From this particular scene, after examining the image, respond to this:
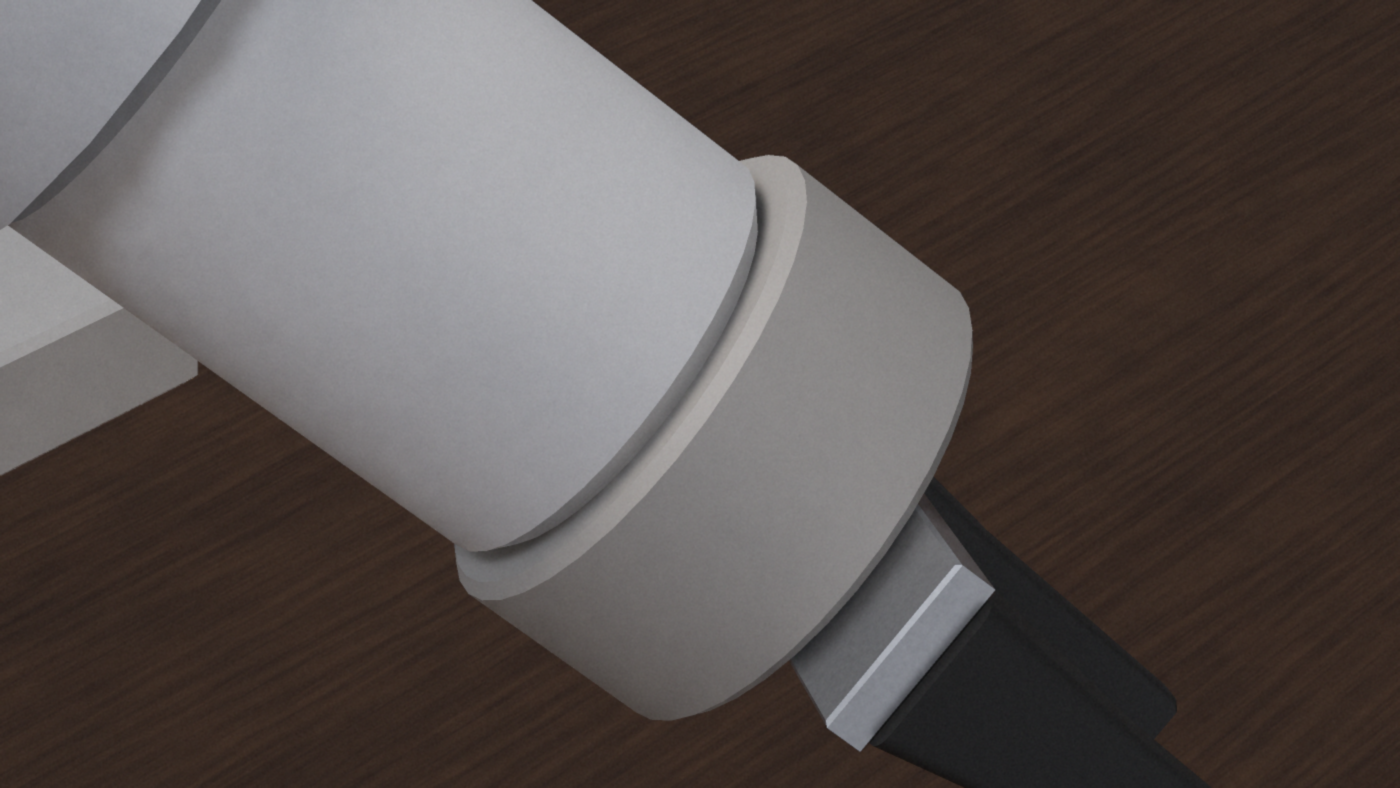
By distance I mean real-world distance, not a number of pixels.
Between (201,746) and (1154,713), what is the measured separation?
1.507m

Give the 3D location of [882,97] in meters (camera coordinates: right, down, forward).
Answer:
(0.120, -0.195, 2.664)

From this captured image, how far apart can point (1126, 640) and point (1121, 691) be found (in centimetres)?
161.0

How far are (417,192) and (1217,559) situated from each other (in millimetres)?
1800

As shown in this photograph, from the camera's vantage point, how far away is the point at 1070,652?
21.47 inches

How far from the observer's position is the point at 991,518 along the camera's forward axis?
224.0 centimetres

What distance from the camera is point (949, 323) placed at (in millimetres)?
483

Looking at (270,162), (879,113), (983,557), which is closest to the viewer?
(270,162)

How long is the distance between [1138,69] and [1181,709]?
2.405 feet

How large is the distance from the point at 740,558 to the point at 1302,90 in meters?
2.289

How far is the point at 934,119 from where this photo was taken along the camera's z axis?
2642mm

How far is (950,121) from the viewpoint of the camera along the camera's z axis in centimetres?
264.1

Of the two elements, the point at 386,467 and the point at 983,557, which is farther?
the point at 983,557

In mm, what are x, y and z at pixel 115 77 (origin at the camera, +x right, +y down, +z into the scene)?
(-63, -34, 434)

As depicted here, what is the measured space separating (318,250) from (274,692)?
1630 mm

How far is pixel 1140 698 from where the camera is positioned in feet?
1.803

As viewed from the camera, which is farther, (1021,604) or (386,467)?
(1021,604)

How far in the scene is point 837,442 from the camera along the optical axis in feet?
1.531

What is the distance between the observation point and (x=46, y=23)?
430 mm

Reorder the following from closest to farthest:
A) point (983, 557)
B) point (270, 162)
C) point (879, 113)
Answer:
point (270, 162) → point (983, 557) → point (879, 113)

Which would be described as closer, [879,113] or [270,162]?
[270,162]

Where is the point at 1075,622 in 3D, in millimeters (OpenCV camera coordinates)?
(50, 31, 544)

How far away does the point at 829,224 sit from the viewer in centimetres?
47.8
